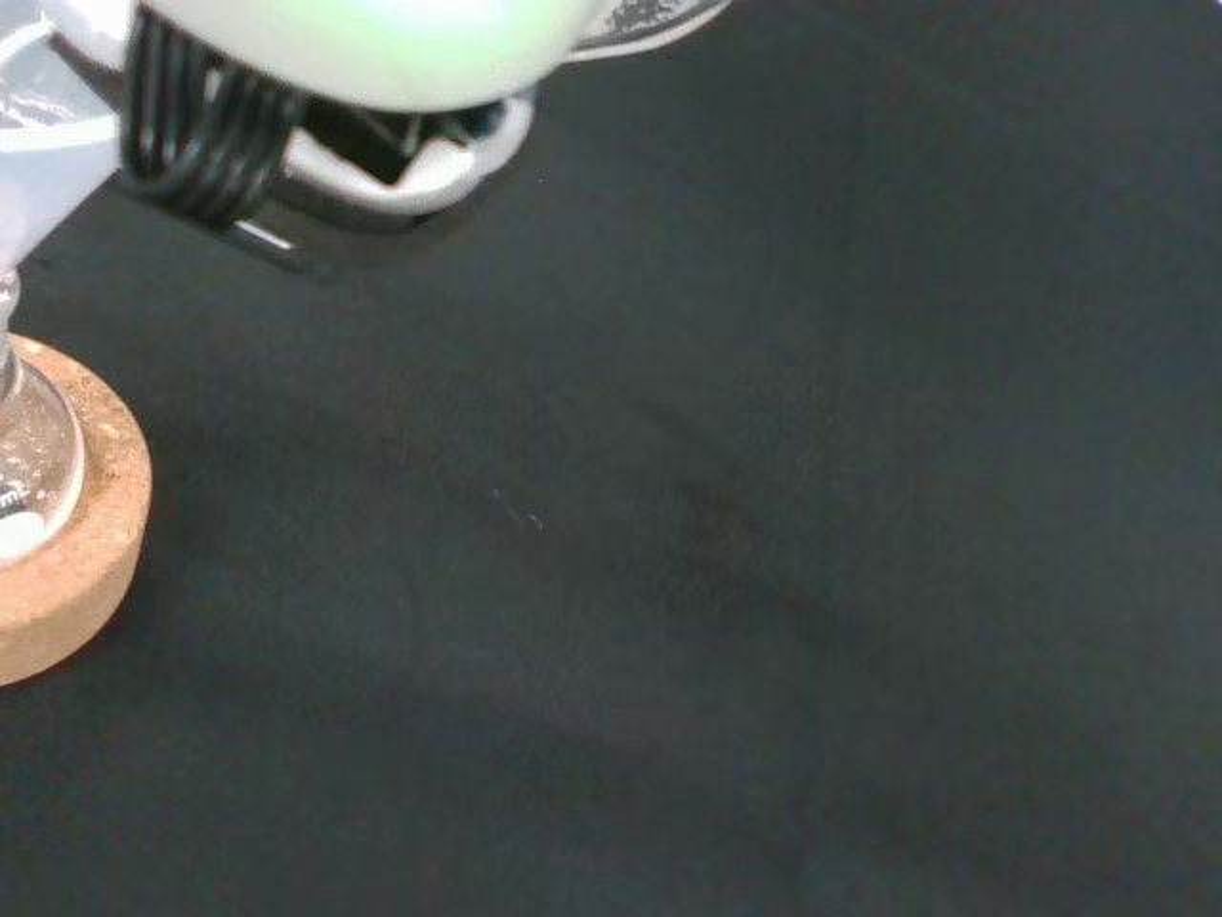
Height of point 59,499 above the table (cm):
3.5
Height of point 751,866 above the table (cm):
0.0
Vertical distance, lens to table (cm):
27.8
